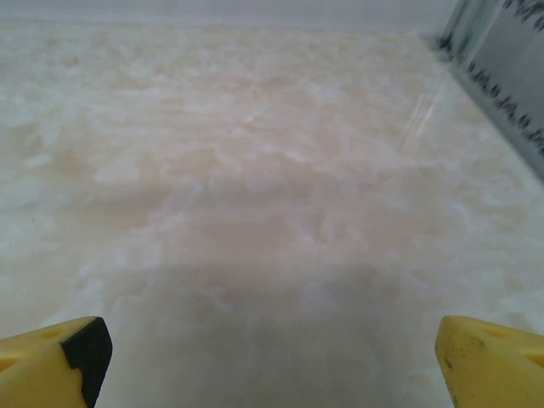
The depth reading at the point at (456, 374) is 8.6 centimeters.
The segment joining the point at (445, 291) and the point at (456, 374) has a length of 10.9 centimeters.
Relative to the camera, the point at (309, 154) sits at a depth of 24.7 centimeters.
